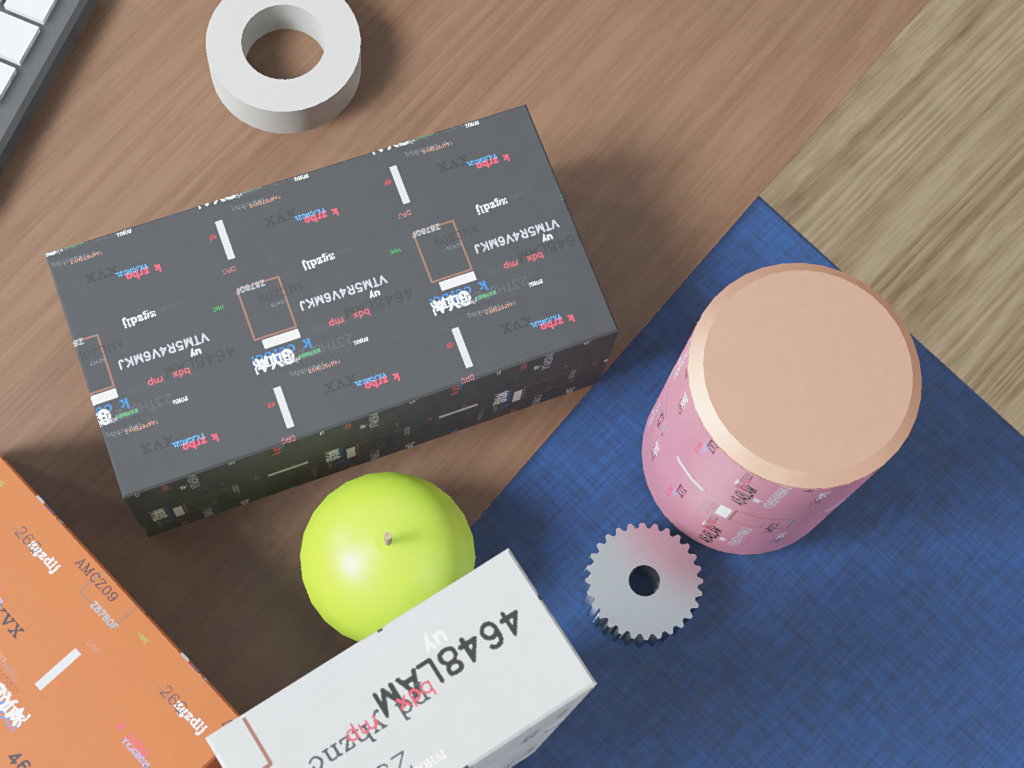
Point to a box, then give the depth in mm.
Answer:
(332, 318), 573 mm

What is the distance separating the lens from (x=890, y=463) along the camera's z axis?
2.092 feet

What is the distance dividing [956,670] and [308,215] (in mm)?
283

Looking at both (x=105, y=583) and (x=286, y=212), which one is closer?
(x=105, y=583)

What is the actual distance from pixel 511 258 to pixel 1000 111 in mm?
1008

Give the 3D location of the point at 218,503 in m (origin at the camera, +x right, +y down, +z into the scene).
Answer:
(-0.103, 0.042, 0.600)

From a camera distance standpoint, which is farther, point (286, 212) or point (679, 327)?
point (679, 327)

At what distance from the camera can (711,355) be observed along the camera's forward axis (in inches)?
20.81

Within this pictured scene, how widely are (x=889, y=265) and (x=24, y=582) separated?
103.0 cm

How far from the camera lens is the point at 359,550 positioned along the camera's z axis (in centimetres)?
55.8

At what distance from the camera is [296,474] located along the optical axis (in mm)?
602

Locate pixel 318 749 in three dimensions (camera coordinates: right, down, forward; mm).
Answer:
(-46, 87, 405)

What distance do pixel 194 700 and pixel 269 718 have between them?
4.64 inches

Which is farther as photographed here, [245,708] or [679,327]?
[679,327]

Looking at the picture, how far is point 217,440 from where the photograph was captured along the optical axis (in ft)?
1.830

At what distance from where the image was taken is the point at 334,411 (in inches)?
22.18

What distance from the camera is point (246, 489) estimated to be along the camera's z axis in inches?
23.46

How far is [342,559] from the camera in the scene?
55.9 cm
